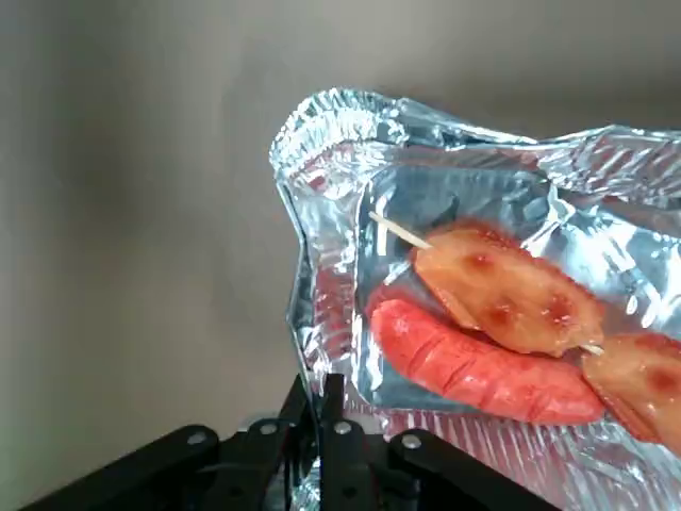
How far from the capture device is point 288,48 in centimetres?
16.0

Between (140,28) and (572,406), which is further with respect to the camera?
(140,28)

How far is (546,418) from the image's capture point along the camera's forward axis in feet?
0.471

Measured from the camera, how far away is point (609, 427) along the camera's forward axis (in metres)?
0.151

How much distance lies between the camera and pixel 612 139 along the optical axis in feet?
0.446

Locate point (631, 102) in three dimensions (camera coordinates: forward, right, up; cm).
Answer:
(14.8, 10.5, 5.7)

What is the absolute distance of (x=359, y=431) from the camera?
0.107 m

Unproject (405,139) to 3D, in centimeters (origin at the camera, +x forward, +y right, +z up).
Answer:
(13.6, 2.1, 4.0)

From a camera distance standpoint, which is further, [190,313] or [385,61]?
[190,313]

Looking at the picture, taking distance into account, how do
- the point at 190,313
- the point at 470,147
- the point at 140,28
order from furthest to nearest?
the point at 190,313 → the point at 140,28 → the point at 470,147

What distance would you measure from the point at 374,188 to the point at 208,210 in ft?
0.270

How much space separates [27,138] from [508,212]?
214mm

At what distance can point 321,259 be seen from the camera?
146 millimetres

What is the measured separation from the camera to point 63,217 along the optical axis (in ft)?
0.655

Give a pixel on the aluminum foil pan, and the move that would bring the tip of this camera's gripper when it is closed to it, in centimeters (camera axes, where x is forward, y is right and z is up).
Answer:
[326, 250], offset (-1.0, 0.3, 5.4)

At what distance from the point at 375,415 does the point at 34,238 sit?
0.617 feet

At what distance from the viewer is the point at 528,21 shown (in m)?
0.146

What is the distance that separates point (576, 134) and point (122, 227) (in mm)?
197
